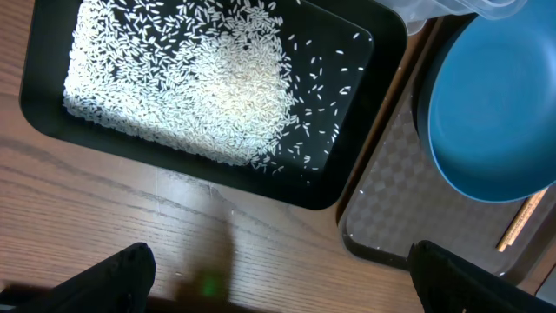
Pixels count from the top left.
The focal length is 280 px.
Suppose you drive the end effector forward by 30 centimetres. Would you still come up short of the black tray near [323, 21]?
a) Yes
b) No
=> b) No
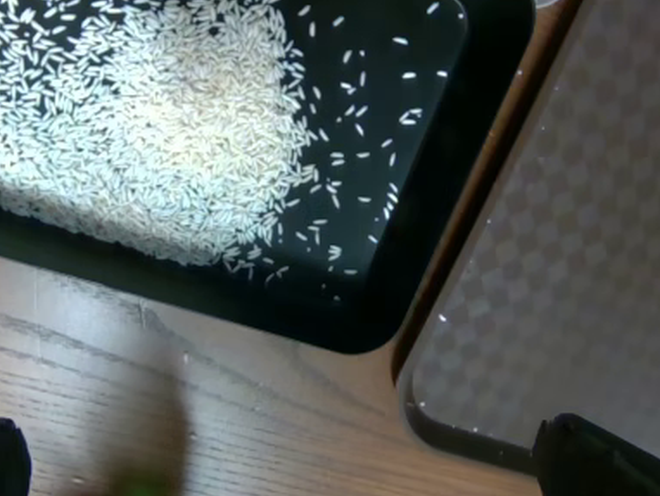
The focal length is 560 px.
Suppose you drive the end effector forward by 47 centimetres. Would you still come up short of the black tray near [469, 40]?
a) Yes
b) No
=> b) No
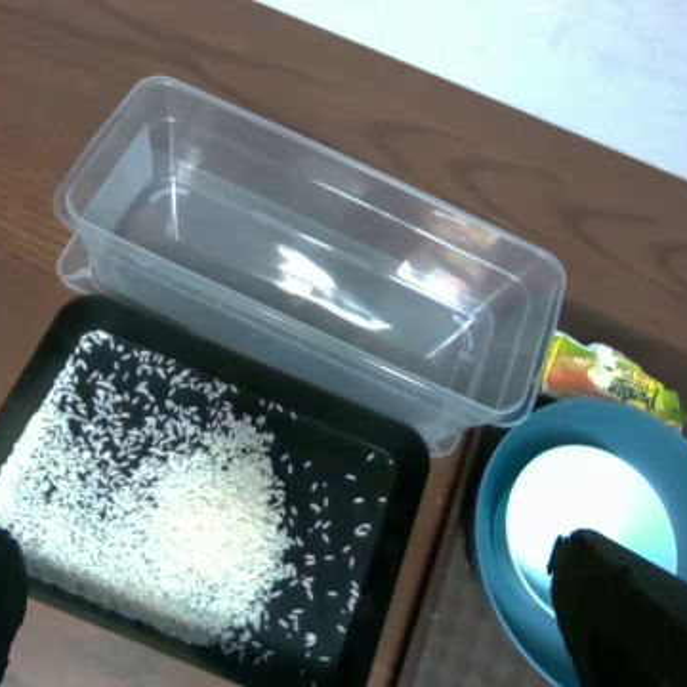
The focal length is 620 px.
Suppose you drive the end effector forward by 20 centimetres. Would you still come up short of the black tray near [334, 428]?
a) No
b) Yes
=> b) Yes
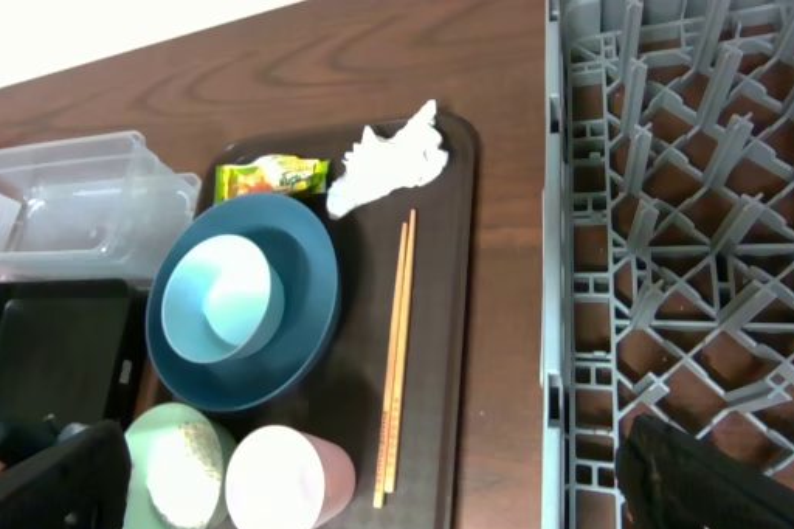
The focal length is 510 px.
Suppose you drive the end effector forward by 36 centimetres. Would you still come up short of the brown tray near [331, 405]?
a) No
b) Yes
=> a) No
